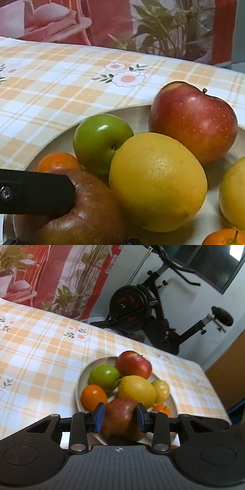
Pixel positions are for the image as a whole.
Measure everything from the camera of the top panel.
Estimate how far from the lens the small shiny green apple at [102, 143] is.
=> 19.9 cm.
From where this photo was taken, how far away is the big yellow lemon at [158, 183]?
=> 15.5 cm.
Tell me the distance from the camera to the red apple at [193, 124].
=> 18.7 cm.
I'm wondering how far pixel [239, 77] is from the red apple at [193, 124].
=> 19.1 cm.
